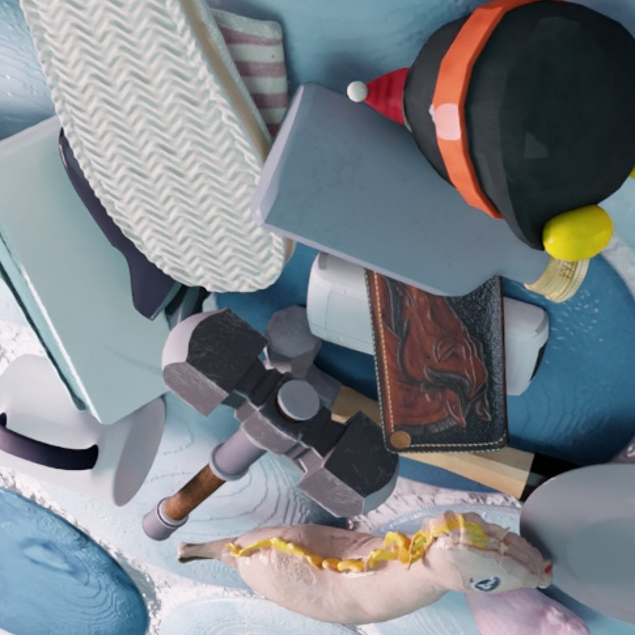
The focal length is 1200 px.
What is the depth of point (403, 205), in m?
0.558
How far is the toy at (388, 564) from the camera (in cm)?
80.1
